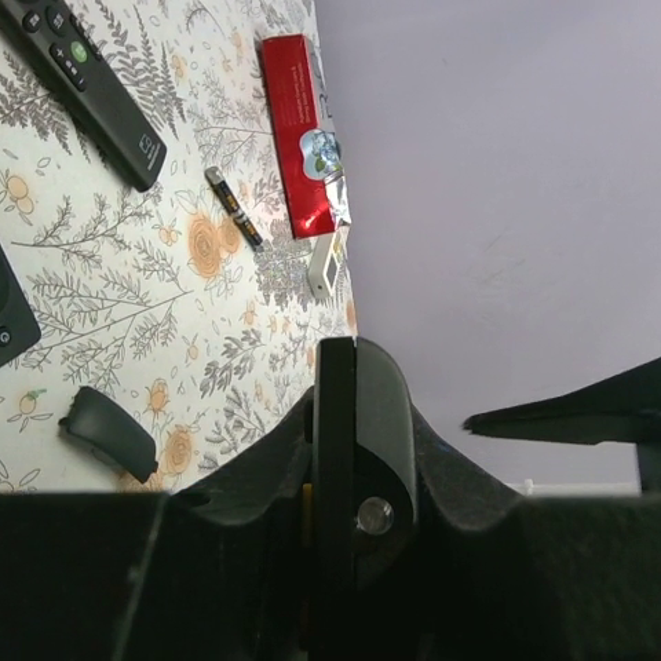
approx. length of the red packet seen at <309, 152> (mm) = 182
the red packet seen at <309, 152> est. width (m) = 0.06
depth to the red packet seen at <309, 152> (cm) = 52
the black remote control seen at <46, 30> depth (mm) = 236
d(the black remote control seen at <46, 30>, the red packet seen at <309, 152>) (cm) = 30
